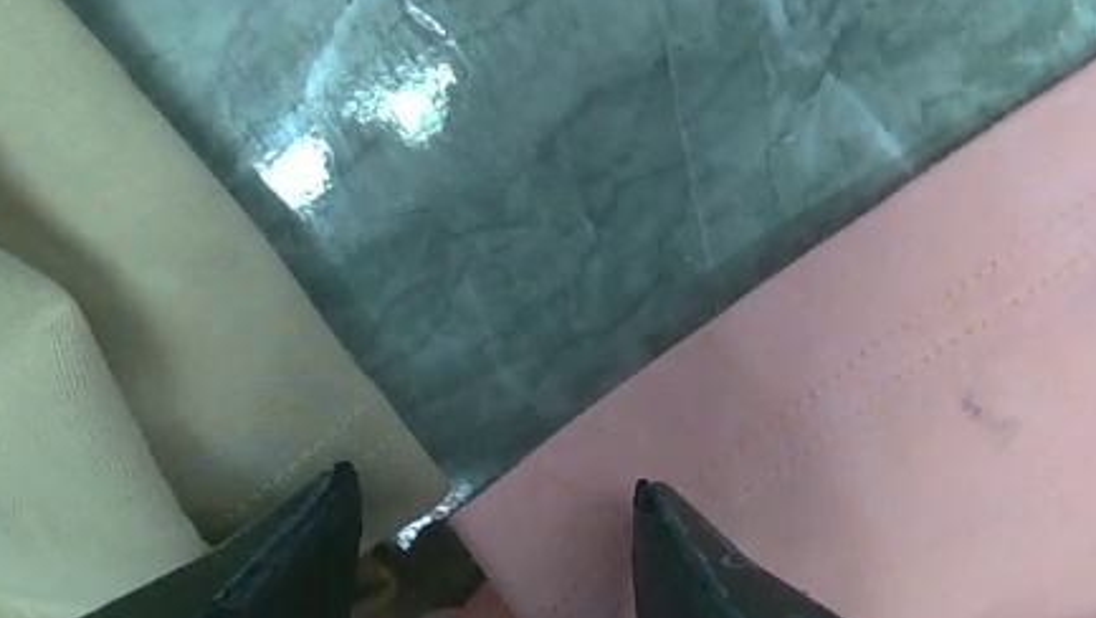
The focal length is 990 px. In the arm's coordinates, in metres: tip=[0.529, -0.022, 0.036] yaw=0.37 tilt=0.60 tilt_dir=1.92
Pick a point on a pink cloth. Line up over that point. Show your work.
Pink cloth: at (1028, 419)
Going straight down, the gripper lands at: (493, 497)
Gap right in the image ≈ 0.083 m
Gap up in the image ≈ 0.011 m
Image right, in the arm's axes = (cos(yaw), sin(yaw)) = (cos(0.37), sin(0.37)) = (0.932, 0.362)
Image up, in the arm's axes = (-sin(yaw), cos(yaw)) = (-0.362, 0.932)
Move = gap right × image right + gap up × image up = 0.083 × (0.932, 0.362) + 0.011 × (-0.362, 0.932) = (0.073, 0.040) m
Goal = tip + move = (0.529, -0.022) + (0.073, 0.040) = (0.602, 0.018) m
Distance to move = √(0.073² + 0.040²) = 0.083 m
Lined up before moving (within 0.02 m)? 0.083 ≥ 0.02, so no
